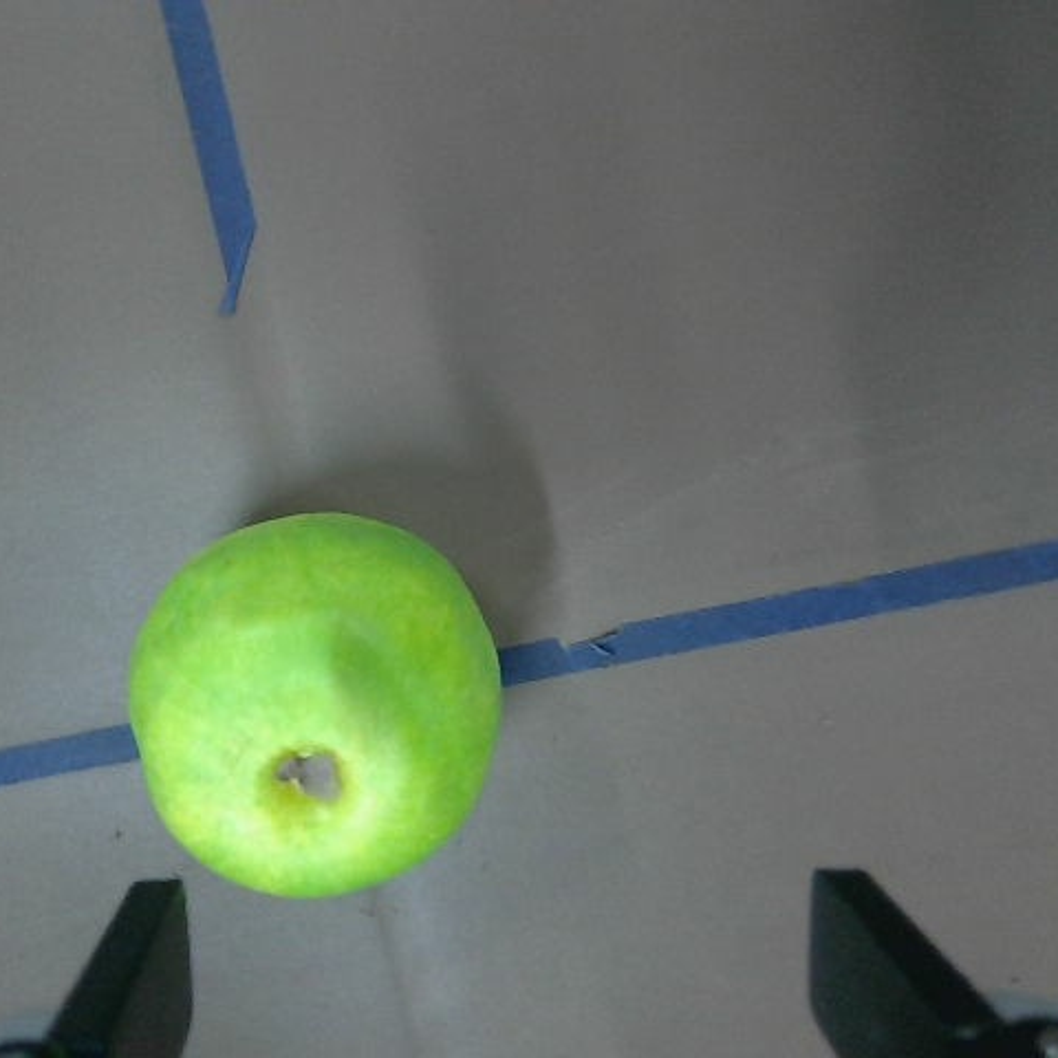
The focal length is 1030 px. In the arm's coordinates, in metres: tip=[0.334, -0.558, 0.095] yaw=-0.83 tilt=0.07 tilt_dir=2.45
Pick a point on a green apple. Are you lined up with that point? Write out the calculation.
Green apple: at (316, 671)
Going straight down, the gripper lands at: (492, 788)
Offset right in the image ≈ -0.032 m
Offset up in the image ≈ 0.027 m
Image right, in the arm's axes = (cos(yaw), sin(yaw)) = (cos(-0.83), sin(-0.83)) = (0.675, -0.738)
Image up, in the arm's axes = (-sin(yaw), cos(yaw)) = (0.738, 0.675)
Move = offset right × image right + offset up × image up = -0.032 × (0.675, -0.738) + 0.027 × (0.738, 0.675) = (-0.002, 0.042) m
New position = tip + move = (0.334, -0.558) + (-0.002, 0.042) = (0.332, -0.516) m
Distance to move = √((-0.002)² + 0.042²) = 0.042 m
Lined up (within 0.02 m)? 0.042 ≥ 0.02, so no
